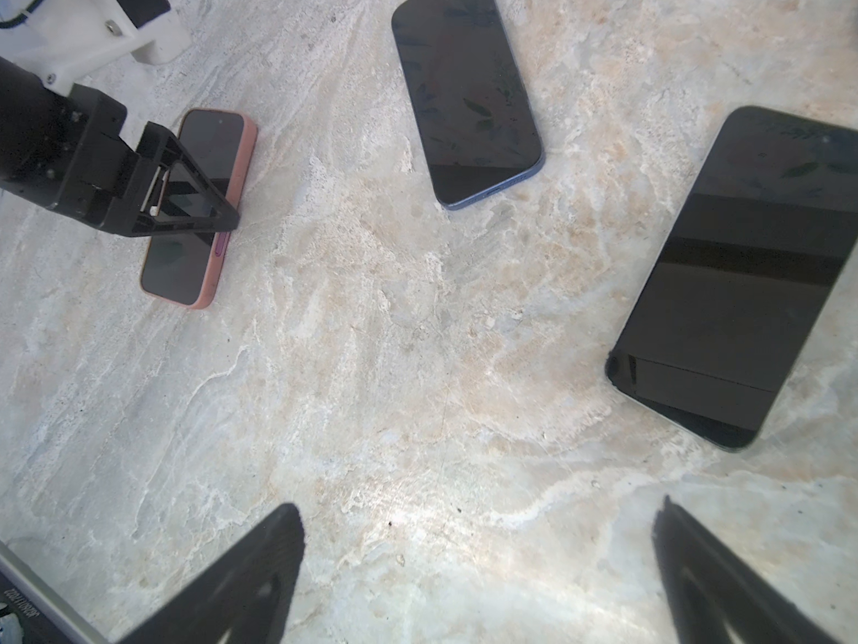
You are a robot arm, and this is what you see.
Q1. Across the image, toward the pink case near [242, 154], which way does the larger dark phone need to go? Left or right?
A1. Left.

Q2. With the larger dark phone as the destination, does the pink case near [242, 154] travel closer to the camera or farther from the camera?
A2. Closer.

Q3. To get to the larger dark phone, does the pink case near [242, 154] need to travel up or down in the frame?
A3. Down.

